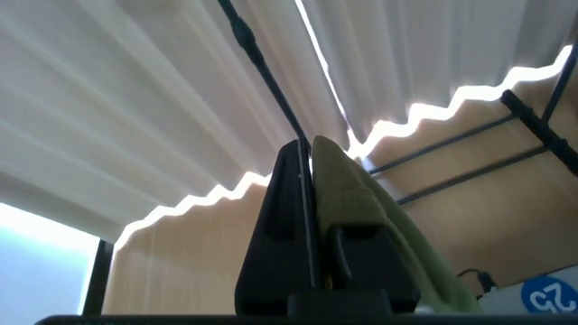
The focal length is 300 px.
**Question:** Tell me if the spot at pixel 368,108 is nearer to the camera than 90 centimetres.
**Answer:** No

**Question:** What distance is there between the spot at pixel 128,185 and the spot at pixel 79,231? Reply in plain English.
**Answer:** The spot at pixel 128,185 and the spot at pixel 79,231 sit about 39.8 centimetres from each other.

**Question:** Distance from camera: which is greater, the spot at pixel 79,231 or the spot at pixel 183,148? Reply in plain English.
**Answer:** Of the spot at pixel 79,231 and the spot at pixel 183,148, the more distant from the viewpoint is the spot at pixel 79,231.

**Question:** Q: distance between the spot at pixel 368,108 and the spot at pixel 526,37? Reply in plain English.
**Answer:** The real-world distance between the spot at pixel 368,108 and the spot at pixel 526,37 is approximately 56.5 centimetres.

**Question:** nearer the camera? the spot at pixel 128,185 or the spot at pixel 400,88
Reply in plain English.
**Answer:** Of the spot at pixel 128,185 and the spot at pixel 400,88, nearest the camera position is the spot at pixel 400,88.

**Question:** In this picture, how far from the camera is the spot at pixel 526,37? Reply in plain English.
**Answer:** The spot at pixel 526,37 sits 100.4 centimetres from the camera.

